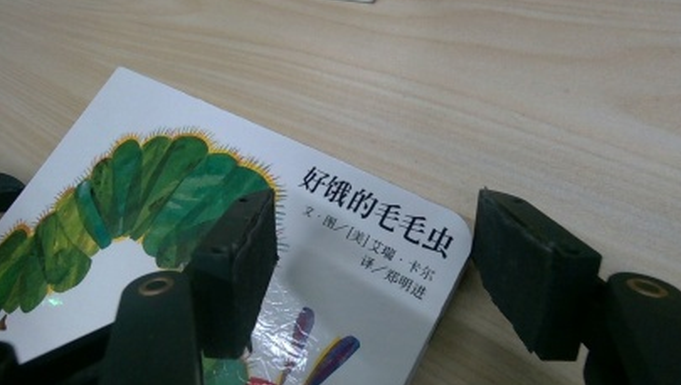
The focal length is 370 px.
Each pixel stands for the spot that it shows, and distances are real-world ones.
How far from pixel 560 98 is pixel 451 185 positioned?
49mm

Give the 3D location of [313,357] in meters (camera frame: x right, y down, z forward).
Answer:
(-0.008, 0.048, 0.106)

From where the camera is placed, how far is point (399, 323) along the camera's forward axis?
0.341 ft

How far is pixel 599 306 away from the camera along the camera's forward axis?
6.4cm

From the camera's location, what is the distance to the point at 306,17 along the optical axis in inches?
6.93

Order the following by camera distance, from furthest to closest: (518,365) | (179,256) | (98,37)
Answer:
1. (98,37)
2. (179,256)
3. (518,365)

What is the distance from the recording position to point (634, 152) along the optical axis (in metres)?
0.112

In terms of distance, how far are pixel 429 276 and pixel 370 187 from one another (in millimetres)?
33

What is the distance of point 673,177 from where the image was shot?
0.106 m

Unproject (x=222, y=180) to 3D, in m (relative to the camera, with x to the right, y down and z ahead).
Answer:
(-0.043, -0.004, 0.133)

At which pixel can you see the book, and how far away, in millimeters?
[153, 197], 139 millimeters

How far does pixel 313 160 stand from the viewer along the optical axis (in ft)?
0.417

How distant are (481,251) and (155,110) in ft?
0.470

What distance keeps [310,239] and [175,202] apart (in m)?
0.055

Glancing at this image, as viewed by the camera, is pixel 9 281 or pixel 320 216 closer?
pixel 320 216

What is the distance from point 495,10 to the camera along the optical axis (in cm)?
14.6

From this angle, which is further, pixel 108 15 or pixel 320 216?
pixel 108 15

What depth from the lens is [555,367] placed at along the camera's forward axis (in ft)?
0.321
